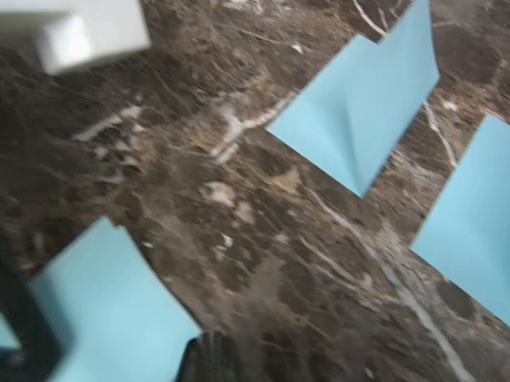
Operator: Is the light blue paper at (370, 111) narrow enough relative to a 43 millimetres gripper opening? Write 1 for yes and 0 for no.
Robot: 0
Operator: To get the light blue paper at (370, 111) to the horizontal middle of the wrist-camera image, which way does it need to be moved sideways?
Robot: Left.
